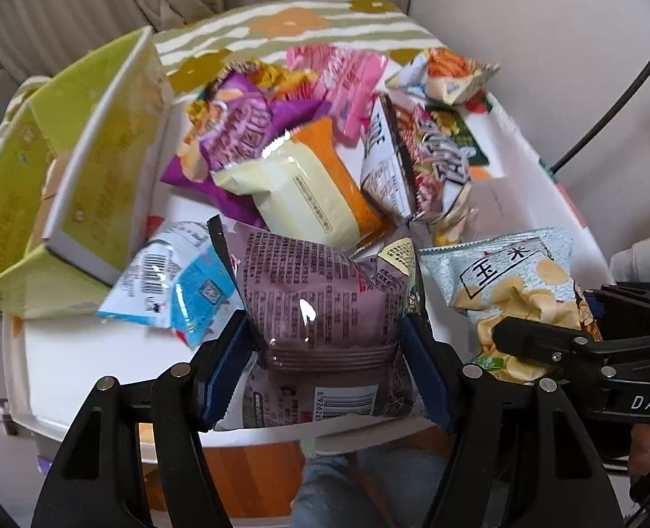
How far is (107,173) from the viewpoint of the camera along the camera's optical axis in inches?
7.31

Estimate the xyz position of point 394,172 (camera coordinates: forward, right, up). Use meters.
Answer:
(0.174, 0.047, 0.061)

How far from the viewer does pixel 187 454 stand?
44 millimetres

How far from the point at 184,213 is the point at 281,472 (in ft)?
2.759

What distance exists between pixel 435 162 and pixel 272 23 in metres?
1.036

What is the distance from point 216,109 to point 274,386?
22.9 cm

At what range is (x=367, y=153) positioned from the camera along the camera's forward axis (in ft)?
0.655

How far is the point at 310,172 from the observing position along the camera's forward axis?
0.643 feet

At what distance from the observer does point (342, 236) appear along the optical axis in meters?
0.206

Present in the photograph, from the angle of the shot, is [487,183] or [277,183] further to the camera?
[487,183]

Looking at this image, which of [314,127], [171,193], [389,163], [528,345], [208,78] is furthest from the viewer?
[208,78]

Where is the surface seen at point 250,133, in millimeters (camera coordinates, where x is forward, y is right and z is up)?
(210, -64, 111)

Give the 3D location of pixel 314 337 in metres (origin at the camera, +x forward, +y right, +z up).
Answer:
(0.099, -0.004, -0.027)

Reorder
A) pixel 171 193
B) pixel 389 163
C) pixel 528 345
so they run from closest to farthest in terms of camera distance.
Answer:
pixel 528 345 < pixel 389 163 < pixel 171 193

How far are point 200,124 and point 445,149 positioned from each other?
0.213m

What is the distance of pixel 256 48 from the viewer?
678 millimetres

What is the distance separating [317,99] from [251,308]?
220 millimetres

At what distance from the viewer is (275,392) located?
0.100 metres

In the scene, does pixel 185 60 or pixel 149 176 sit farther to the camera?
pixel 185 60

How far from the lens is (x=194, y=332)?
0.164 m

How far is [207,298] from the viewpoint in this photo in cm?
17.0

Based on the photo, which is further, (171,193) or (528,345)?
(171,193)

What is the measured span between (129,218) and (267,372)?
230 mm
